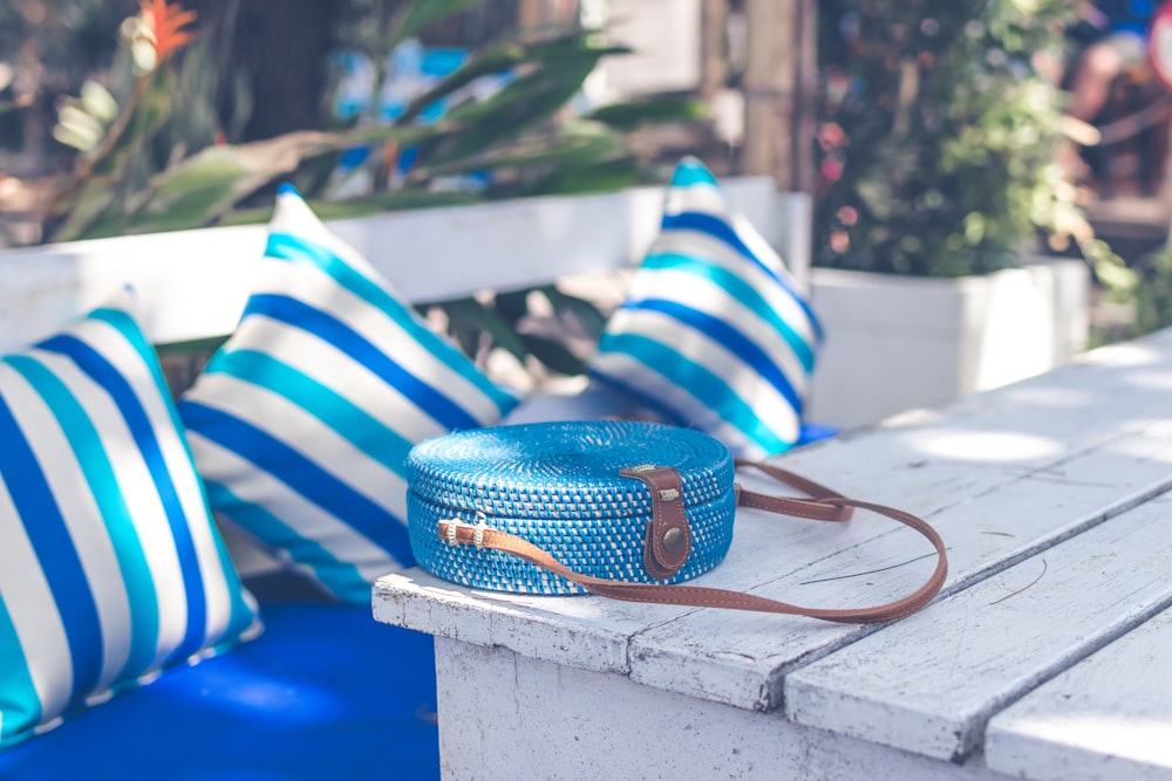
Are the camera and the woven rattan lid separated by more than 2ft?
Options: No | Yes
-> Yes
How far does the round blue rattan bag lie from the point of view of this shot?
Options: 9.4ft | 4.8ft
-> 4.8ft
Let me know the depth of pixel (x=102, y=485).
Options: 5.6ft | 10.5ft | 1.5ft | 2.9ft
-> 5.6ft
